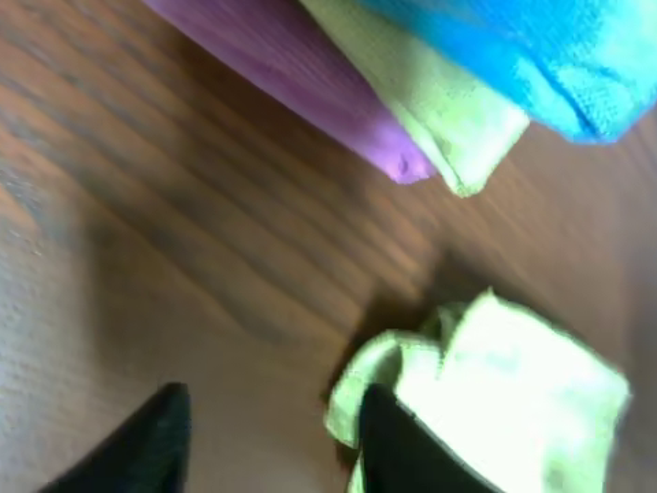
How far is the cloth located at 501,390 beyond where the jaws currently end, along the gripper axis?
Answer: 0.073 m
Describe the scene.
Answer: Several pieces of colored fabric rest on a dark brown wood-grain surface. Purple, yellow-green and blue ones lie together at the top, while a pale green one sits crumpled at the lower right. Two dark gripper fingers show at the bottom edge.
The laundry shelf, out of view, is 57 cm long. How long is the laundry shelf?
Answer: The laundry shelf is 57 cm long.
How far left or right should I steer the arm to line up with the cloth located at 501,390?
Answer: Right 0.100 m
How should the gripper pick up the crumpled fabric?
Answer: Pinch a raised fold gently between the fingers and lift slowly so the fabric doesn't slip.
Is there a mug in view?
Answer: No, there is no mug in view.
